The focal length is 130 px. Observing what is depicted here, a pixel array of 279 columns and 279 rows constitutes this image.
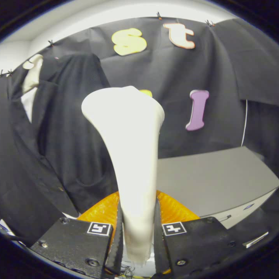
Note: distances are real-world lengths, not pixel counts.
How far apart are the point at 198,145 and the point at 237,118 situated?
1.233ft

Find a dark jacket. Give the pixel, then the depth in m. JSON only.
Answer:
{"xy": [44, 155], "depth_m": 0.295}

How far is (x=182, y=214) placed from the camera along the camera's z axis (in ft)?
0.28

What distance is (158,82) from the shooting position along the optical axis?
0.63 m

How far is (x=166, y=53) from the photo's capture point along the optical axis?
0.54 metres

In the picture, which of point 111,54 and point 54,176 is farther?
point 111,54

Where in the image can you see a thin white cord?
(245, 124)

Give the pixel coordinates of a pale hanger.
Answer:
[32, 75]

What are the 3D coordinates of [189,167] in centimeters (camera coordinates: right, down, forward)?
(19.8, 12.3, 45.7)

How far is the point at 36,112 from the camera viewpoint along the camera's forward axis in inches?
9.75

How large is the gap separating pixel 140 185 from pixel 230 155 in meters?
0.54

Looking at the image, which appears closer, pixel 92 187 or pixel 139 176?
pixel 139 176

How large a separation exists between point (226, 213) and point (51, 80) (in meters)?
0.65

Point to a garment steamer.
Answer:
(129, 147)

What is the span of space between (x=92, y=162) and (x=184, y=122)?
2.080ft

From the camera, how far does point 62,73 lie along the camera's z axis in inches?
9.33

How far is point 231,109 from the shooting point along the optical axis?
2.145 feet

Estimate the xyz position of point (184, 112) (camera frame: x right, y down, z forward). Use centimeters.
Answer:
(27.1, -19.3, 72.4)

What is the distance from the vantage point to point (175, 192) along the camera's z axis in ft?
1.17

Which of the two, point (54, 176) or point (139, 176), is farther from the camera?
point (54, 176)

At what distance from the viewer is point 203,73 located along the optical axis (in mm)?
595
